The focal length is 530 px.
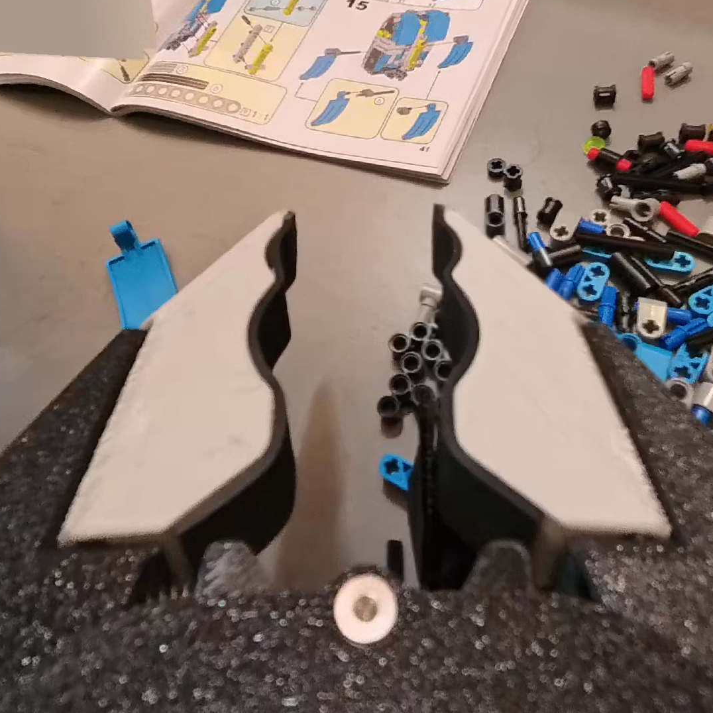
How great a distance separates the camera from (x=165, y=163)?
0.808 ft

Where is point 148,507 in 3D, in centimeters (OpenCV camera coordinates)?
(-2.5, 1.7, 7.0)

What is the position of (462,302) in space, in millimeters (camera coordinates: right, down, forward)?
(20, -12, 100)

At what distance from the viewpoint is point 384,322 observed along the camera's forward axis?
192 millimetres

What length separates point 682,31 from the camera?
210 mm

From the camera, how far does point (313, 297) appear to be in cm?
20.3

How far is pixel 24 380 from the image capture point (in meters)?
0.217

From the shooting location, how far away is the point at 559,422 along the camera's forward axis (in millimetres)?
77

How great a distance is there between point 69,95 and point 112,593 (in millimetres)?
312

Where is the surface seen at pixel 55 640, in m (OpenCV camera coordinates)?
(-0.029, 0.027, 0.059)

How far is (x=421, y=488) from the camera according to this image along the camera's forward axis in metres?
0.164

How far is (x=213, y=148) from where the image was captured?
24.4 cm

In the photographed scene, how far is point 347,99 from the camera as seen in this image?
0.233 m
